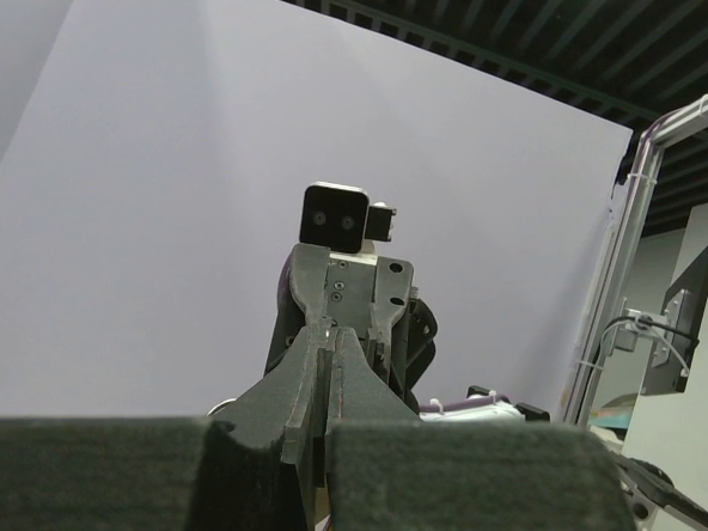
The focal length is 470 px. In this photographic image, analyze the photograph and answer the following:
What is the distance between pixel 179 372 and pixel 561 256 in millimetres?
673

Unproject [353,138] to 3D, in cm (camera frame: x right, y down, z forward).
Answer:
(-0.1, -22.0, 81.6)

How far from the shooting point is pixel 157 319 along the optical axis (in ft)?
2.53

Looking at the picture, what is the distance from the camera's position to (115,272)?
2.553ft

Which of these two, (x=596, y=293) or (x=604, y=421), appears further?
(x=604, y=421)

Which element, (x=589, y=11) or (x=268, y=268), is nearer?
(x=268, y=268)

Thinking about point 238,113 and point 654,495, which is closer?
point 654,495

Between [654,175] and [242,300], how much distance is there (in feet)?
2.43

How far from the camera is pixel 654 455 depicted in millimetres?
3104

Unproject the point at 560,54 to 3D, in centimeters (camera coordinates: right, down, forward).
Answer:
(137.2, -140.4, 314.1)

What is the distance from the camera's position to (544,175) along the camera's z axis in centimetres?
82.2

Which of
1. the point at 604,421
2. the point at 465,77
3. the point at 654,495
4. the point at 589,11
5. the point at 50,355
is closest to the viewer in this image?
the point at 654,495

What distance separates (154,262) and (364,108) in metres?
0.45

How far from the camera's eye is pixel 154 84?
2.680 feet

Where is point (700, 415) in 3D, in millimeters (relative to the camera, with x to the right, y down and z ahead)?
(2176, 943, 2903)

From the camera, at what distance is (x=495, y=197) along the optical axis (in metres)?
0.81

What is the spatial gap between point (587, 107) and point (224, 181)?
10.866ft

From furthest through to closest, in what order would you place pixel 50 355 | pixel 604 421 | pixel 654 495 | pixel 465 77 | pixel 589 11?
pixel 604 421 → pixel 589 11 → pixel 465 77 → pixel 50 355 → pixel 654 495

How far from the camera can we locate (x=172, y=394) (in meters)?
0.76

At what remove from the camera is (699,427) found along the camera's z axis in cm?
287.8

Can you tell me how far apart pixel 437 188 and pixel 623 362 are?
155.43 inches

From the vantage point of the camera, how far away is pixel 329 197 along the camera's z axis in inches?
11.76

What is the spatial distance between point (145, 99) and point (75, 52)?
153 mm
